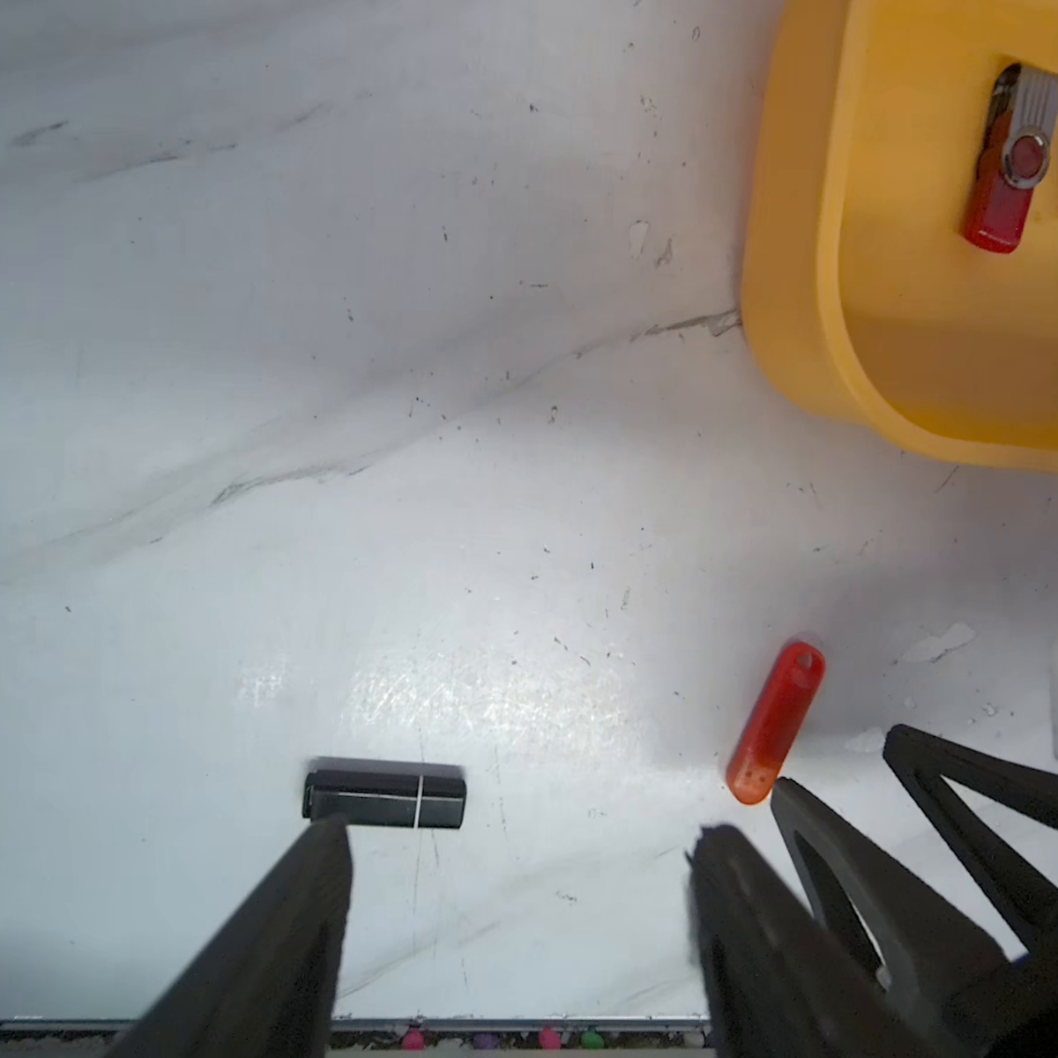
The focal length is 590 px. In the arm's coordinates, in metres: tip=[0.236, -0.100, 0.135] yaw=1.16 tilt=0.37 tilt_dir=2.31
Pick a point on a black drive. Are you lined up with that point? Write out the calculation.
Black drive: pixel (384, 795)
Going straight down, the gripper lands at: (483, 625)
Gap right in the image: about -0.036 m
Gap up in the image: about -0.056 m
Image right, in the arm's axes = (cos(yaw), sin(yaw)) = (cos(1.16), sin(1.16)) = (0.399, 0.917)
Image up, in the arm's axes = (-sin(yaw), cos(yaw)) = (-0.917, 0.399)
Move = gap right * image right + gap up * image up = -0.036 * (0.399, 0.917) + (-0.056) * (-0.917, 0.399) = (0.037, -0.055) m
Target = tip + move = (0.236, -0.100) + (0.037, -0.055) = (0.273, -0.155) m
Length of the move = sqrt(0.037^2 + (-0.055)^2) = 0.066 m
Lined up (within 0.02 m)? 0.066 >= 0.02, so no
